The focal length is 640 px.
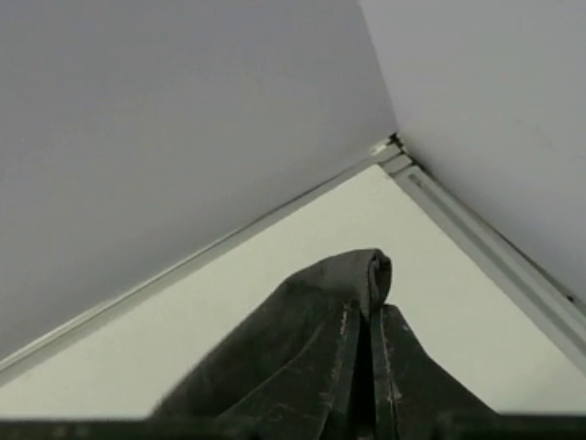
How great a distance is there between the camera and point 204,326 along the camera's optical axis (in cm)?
73.3

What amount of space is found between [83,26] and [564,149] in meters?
0.46

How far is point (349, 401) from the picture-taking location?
0.09 m

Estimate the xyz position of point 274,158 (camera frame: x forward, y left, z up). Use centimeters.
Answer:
(80.7, 2.2, 7.6)

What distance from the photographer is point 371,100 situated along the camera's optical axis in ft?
2.67

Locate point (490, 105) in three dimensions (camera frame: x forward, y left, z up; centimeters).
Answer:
(57.3, -18.1, 10.5)

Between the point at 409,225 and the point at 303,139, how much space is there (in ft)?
0.59

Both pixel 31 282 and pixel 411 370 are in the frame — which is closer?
pixel 411 370

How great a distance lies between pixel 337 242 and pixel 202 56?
0.830 ft

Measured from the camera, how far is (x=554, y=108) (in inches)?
18.90

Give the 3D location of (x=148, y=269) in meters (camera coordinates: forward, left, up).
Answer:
(0.830, 0.179, -0.063)

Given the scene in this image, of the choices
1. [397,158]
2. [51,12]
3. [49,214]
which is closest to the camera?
[51,12]

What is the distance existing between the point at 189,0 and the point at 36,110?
18.6 cm

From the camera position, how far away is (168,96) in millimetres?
708

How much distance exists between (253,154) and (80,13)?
0.823 feet

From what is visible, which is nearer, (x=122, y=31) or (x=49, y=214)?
(x=122, y=31)

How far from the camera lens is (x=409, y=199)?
752 mm

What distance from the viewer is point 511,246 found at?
676 mm

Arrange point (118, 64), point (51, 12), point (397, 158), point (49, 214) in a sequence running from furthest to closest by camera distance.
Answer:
point (397, 158)
point (49, 214)
point (118, 64)
point (51, 12)

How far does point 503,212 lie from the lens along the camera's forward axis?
2.216ft

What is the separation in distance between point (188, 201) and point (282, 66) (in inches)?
7.82

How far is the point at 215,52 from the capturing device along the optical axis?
699mm

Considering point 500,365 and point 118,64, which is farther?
point 118,64
